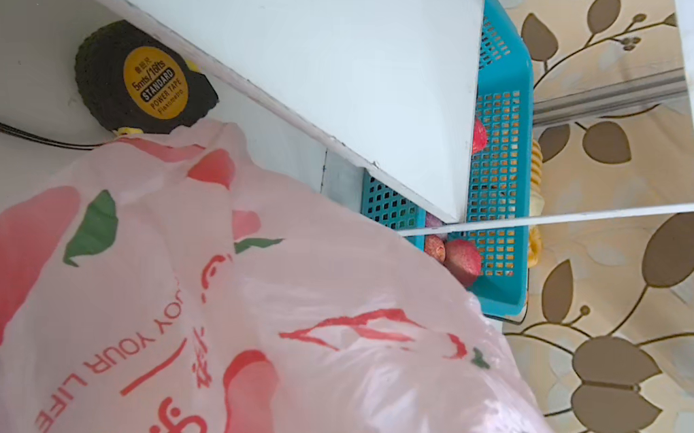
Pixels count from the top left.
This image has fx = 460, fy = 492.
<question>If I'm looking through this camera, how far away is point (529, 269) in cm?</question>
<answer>82.4cm</answer>
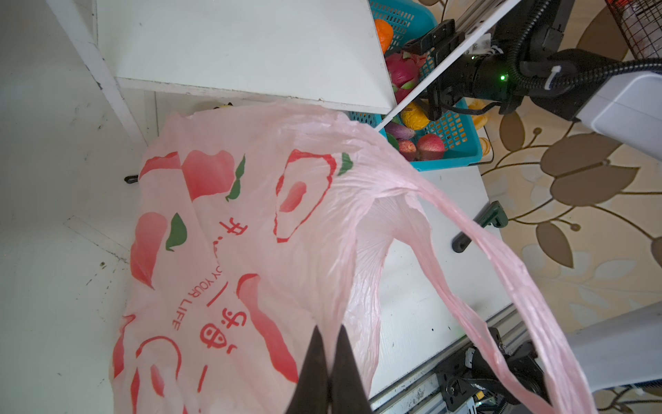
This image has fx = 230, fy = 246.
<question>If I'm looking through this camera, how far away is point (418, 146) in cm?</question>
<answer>49.6cm</answer>
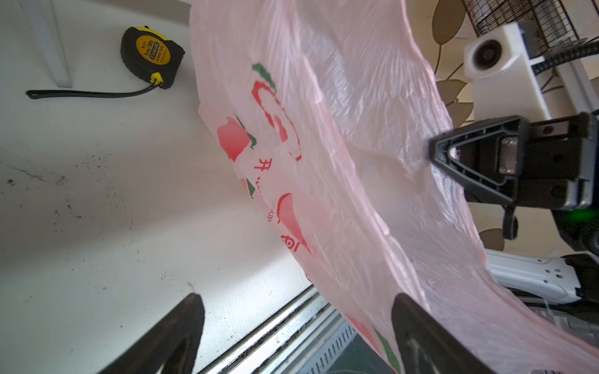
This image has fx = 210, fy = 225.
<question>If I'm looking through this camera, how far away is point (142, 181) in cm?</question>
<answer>28.1cm</answer>
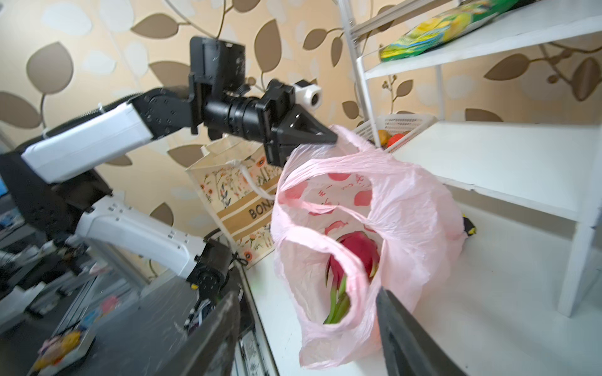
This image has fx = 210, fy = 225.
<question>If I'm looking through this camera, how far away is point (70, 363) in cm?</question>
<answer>50.8cm</answer>
